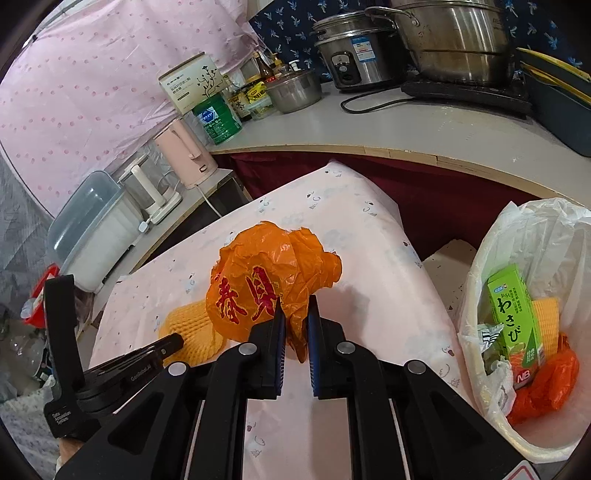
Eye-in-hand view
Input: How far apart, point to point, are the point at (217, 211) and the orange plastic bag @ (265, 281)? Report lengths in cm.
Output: 61.4 cm.
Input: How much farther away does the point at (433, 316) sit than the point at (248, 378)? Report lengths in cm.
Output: 8.4 cm.
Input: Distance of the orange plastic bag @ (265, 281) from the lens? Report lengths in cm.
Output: 12.5 cm.
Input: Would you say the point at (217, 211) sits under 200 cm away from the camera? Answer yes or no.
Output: Yes.
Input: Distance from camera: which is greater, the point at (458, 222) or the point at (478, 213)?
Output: The point at (458, 222).
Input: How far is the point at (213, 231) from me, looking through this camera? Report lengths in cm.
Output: 39.2 cm.
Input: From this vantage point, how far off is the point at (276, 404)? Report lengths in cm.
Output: 15.9 cm.
